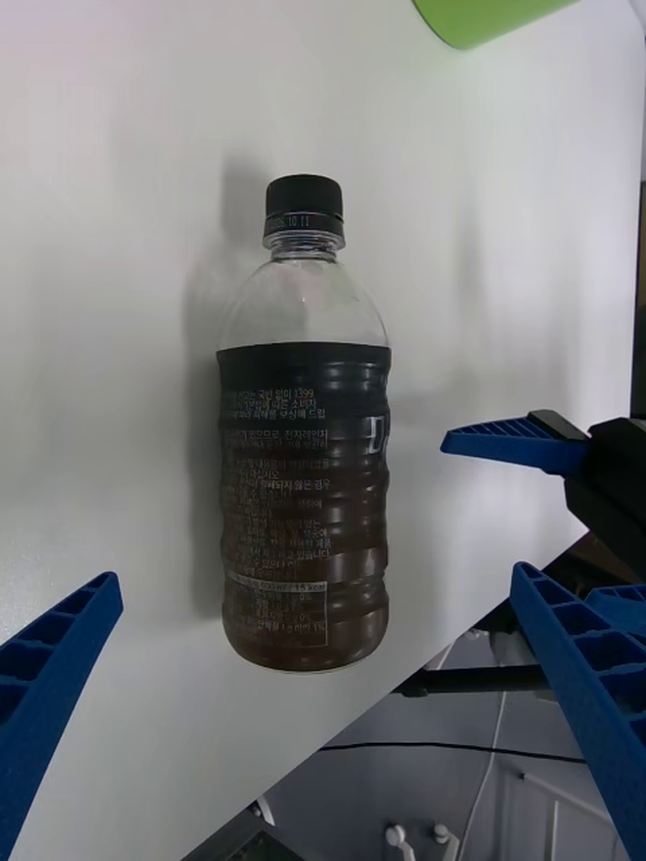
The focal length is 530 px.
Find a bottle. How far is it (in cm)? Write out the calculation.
Location: (306, 420)
Edges: (304, 175), (304, 670)
Size in pixels = 670 - 175 = 495 px
Real size ~ 18.2 cm
Distance = focal length * real size / size in pixels = 530 * 18.2 / 495 = 19.5 cm
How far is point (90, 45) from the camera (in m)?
0.176
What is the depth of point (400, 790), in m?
1.703
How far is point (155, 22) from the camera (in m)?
0.192
